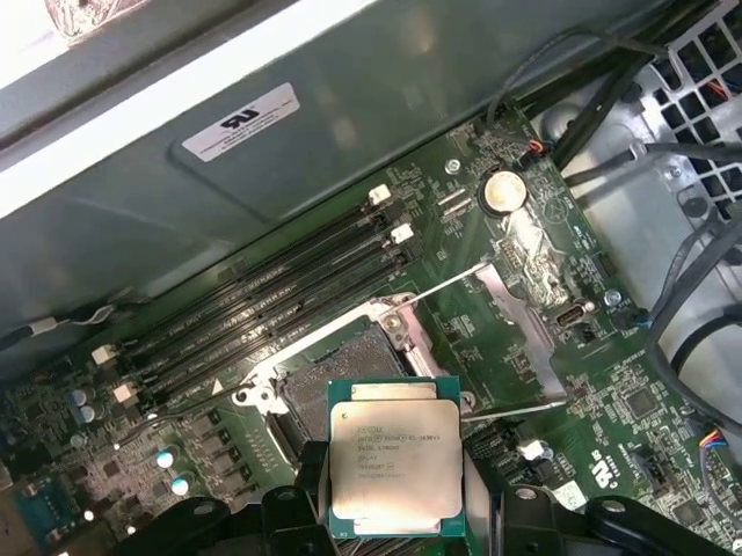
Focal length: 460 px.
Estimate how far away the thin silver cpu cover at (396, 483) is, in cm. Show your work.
Actual size ≈ 4.3 cm
Edge pixels: (395, 401), (397, 533)
Size in pixels = √((397 - 395)² + (533 - 401)²) = 132 px
Depth = focal length × actual size / size in pixels = 460 × 4.3 / 132 = 15.0 cm
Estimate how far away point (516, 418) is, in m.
0.22
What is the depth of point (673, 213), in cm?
23.8
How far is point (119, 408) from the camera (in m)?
0.23
